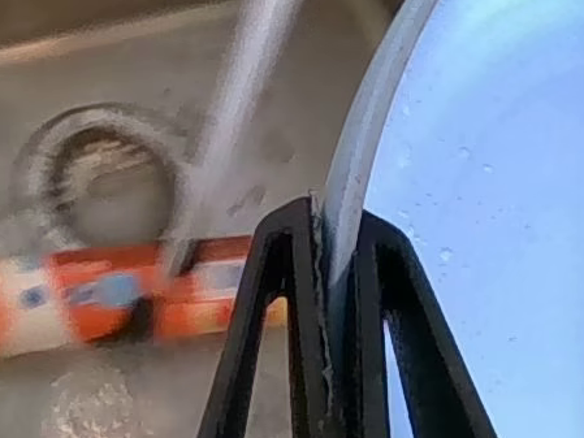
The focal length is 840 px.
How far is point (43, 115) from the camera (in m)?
0.52
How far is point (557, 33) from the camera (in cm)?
17.3
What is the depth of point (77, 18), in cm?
52.8
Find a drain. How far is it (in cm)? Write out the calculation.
Location: (95, 181)
Endpoints: (15, 181), (179, 171)
Apparent span = sqrt((179 - 15)^2 + (181 - 171)^2) = 164 px
Actual span ≈ 10.2 cm
Distance from the camera = focal length * actual span / apparent span = 840 * 10.2 / 164 = 52.2 cm
